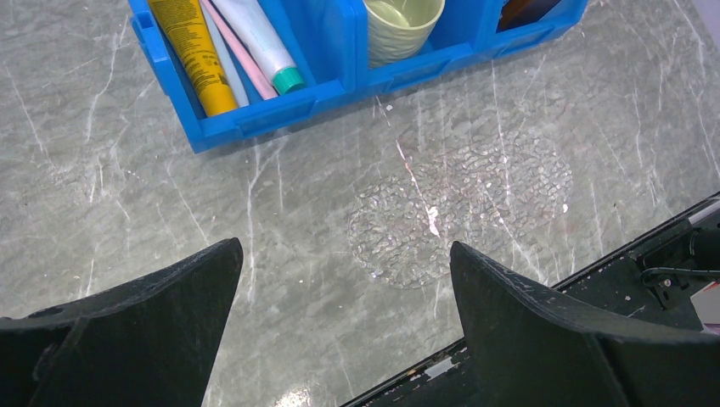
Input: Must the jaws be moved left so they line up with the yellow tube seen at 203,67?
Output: yes
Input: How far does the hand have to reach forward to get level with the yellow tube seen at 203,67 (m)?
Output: 0.223
